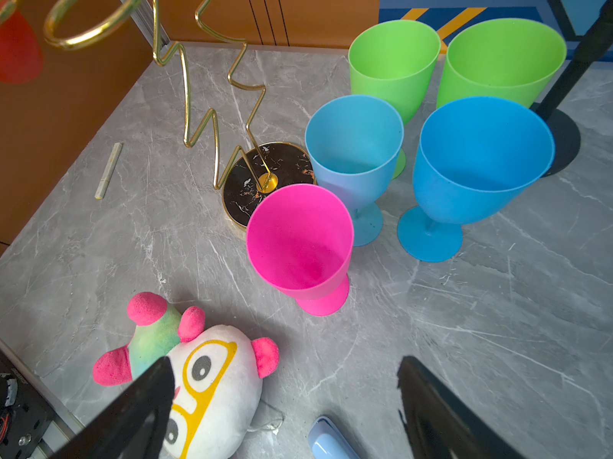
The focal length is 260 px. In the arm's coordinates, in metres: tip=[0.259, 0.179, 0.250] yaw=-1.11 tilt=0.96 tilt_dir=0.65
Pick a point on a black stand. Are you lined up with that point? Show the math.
Black stand: at (591, 48)
Where the gripper would land if lowered vertically: (336, 364)
Offset right in the picture ≈ 0.269 m
Offset up in the picture ≈ 0.244 m
Picture right, in the arm's axes = (cos(yaw), sin(yaw)) = (cos(-1.11), sin(-1.11)) = (0.445, -0.896)
Picture up, in the arm's axes = (-sin(yaw), cos(yaw)) = (0.896, 0.445)
Move = offset right × picture right + offset up × picture up = 0.269 × (0.445, -0.896) + 0.244 × (0.896, 0.445) = (0.338, -0.132) m
Goal = tip + move = (0.259, 0.179) + (0.338, -0.132) = (0.597, 0.047) m
Length of the move = √(0.338² + (-0.132)²) = 0.363 m
Lined up (within 0.02 m)? 0.363 ≥ 0.02, so no
